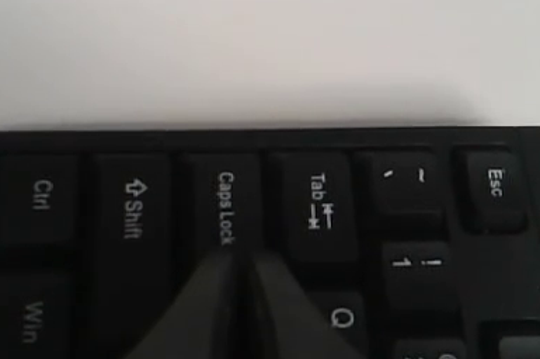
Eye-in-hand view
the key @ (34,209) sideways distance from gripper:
Left 0.041 m
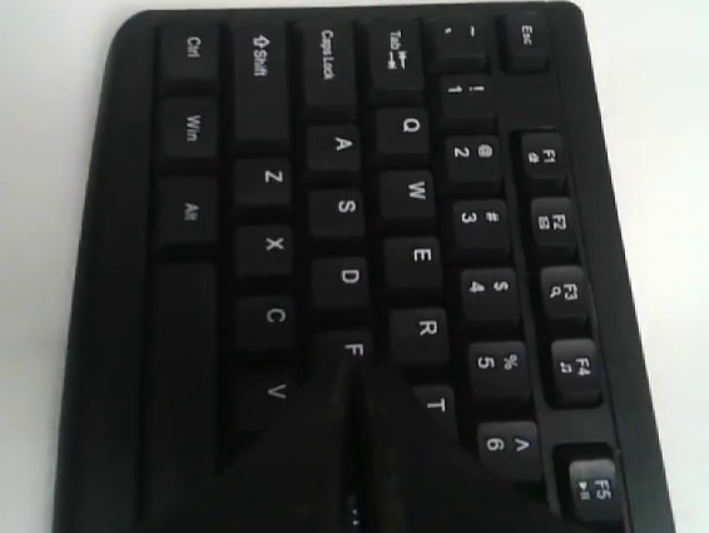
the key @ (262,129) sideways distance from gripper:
Left 0.024 m
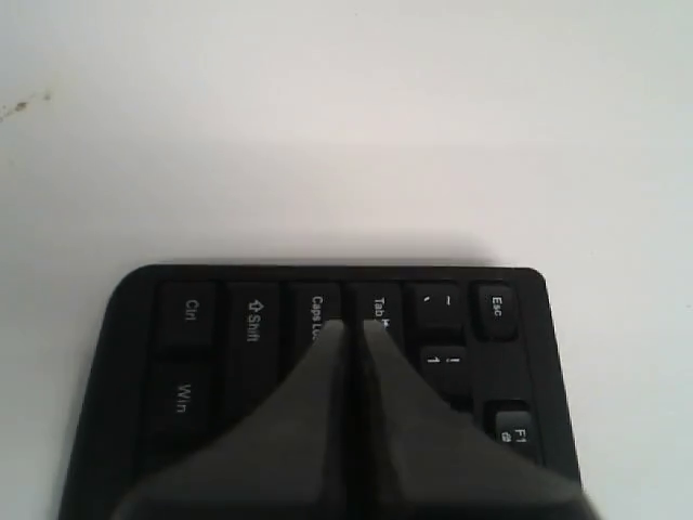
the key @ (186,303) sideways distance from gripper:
Left 0.049 m
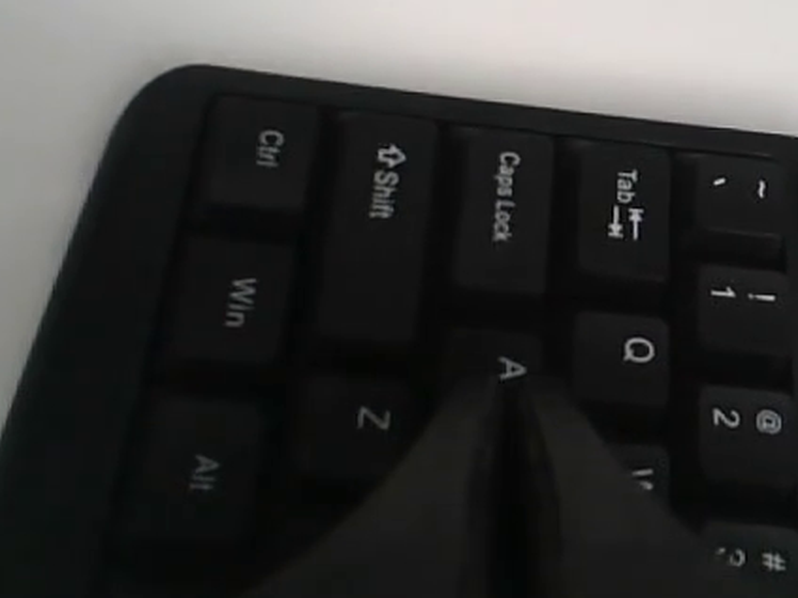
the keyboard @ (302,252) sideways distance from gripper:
Left 0.031 m
